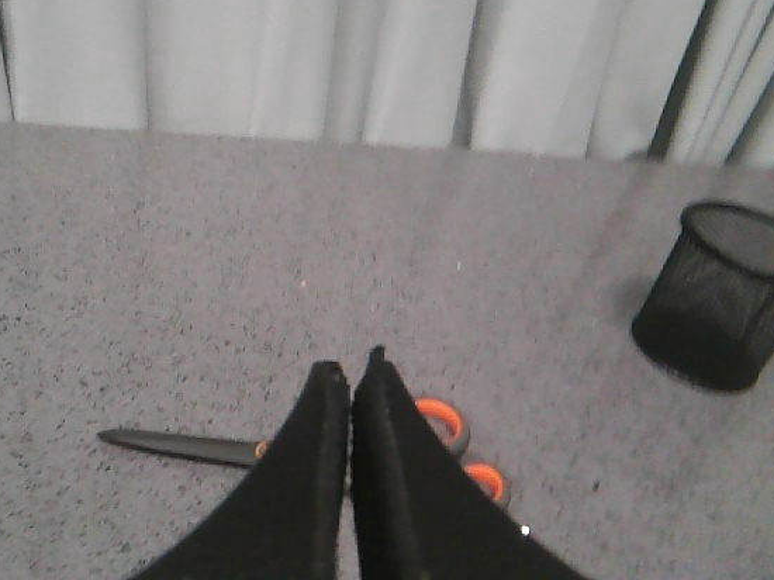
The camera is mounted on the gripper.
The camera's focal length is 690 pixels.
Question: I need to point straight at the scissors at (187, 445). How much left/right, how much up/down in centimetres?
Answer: left by 7.9, down by 15.2

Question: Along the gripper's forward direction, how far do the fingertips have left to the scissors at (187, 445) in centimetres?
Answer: 18.2

